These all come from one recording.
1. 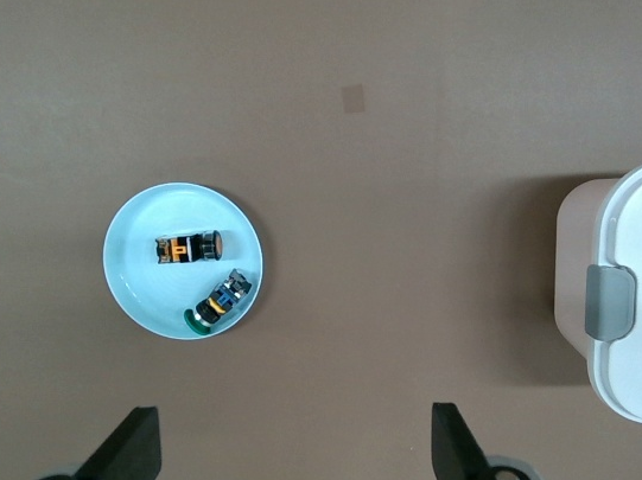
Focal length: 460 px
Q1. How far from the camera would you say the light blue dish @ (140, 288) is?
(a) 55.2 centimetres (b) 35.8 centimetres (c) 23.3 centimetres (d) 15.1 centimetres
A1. a

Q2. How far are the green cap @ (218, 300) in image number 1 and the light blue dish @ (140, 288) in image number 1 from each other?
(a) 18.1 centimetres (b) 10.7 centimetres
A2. b

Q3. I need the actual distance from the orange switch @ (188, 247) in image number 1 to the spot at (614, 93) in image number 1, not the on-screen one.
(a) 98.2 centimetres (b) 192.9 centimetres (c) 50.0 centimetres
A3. c

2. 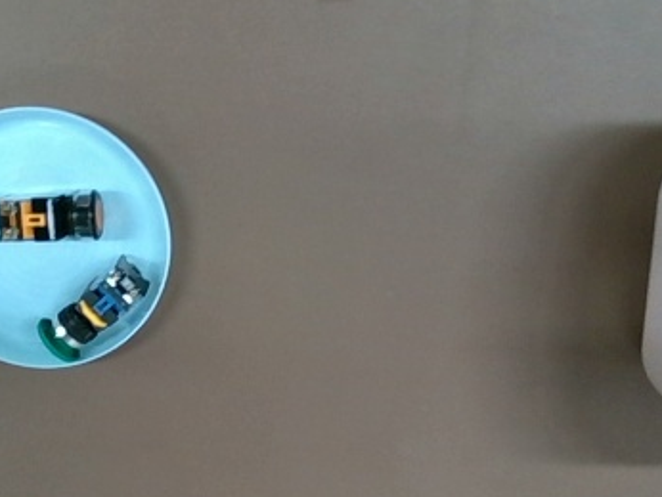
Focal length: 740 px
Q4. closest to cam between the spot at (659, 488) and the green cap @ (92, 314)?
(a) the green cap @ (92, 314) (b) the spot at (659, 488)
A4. a

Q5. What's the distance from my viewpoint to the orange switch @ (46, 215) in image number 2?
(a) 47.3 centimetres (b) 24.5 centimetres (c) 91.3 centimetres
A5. a

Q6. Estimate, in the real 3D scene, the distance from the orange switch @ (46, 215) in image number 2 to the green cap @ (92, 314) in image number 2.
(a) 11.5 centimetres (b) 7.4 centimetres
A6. b

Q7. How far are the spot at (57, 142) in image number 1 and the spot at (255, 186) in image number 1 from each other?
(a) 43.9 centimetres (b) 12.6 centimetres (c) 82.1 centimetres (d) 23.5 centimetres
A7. d

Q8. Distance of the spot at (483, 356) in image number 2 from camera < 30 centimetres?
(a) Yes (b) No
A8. b

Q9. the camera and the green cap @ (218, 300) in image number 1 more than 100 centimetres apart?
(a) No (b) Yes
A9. a

